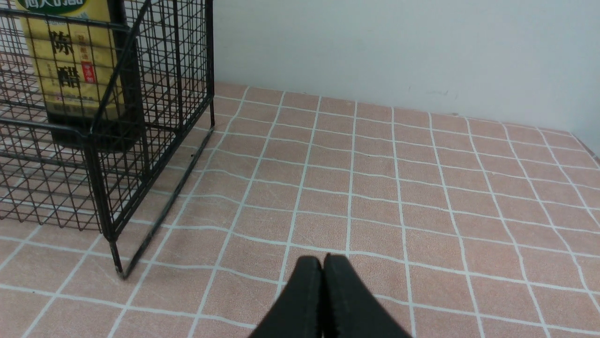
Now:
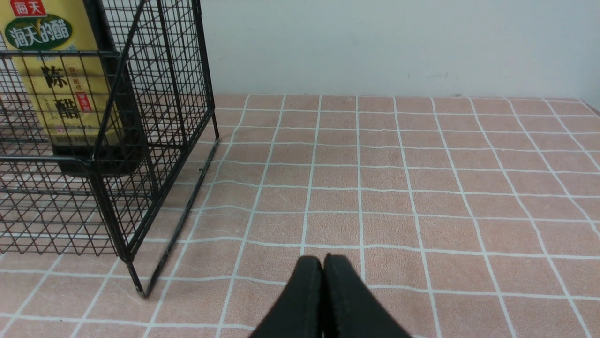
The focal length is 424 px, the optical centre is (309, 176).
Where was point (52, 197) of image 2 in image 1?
[39, 165]
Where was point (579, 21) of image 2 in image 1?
[581, 57]
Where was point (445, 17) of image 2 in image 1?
[453, 36]
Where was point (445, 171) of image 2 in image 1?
[436, 187]
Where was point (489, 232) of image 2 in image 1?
[473, 252]
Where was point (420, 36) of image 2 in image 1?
[426, 51]
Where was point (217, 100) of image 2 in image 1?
[217, 87]
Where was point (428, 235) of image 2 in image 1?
[414, 249]
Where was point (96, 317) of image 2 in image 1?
[71, 293]
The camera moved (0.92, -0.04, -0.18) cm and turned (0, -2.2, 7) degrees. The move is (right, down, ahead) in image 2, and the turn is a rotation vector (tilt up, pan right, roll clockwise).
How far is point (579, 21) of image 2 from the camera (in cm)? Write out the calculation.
Same point in image 1: (581, 57)
Lens distortion: small
With the camera's turn undone = (581, 57) rotated by (0, 2.2, -7) degrees = (587, 20)
Shift in x = 587 - 579 = 8 px, too small to triangulate
Depth by eye ≈ 52.1 cm
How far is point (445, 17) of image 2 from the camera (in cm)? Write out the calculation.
Same point in image 1: (453, 36)
Lens distortion: small
With the camera's turn undone = (453, 36) rotated by (0, 2.2, -7) degrees = (453, 16)
Shift in x = 453 - 445 = 8 px, too small to triangulate
Depth by eye ≈ 52.9 cm
